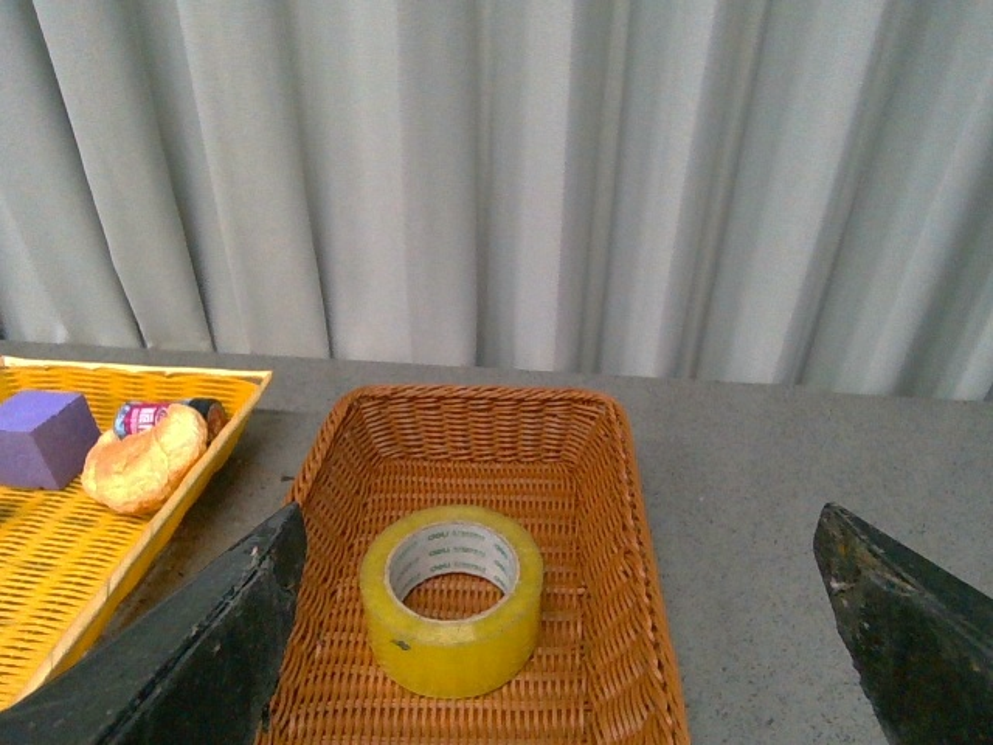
The Euclidean distance from the gripper fingertips to the brown wicker basket at x=605, y=467 is 38.7 centimeters.
